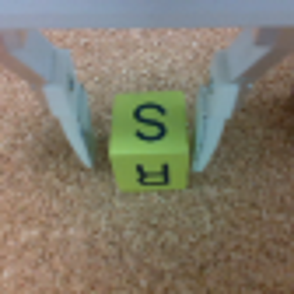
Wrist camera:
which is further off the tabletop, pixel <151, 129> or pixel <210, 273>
Pixel <151, 129> is higher.
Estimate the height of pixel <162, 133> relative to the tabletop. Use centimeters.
It's 3.3 cm up.
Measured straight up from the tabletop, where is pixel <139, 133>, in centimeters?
Its height is 3.4 cm.
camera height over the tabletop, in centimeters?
The camera is at 16.2 cm.
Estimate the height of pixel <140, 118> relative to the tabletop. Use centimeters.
Its height is 3.4 cm.
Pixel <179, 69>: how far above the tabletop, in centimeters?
It's 0.0 cm up.
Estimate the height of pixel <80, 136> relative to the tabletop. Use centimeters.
It's 1.8 cm up.
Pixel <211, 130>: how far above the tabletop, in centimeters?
It's 2.0 cm up.
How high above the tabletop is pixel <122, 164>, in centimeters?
Its height is 2.5 cm.
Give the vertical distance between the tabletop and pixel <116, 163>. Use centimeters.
Its height is 2.6 cm.
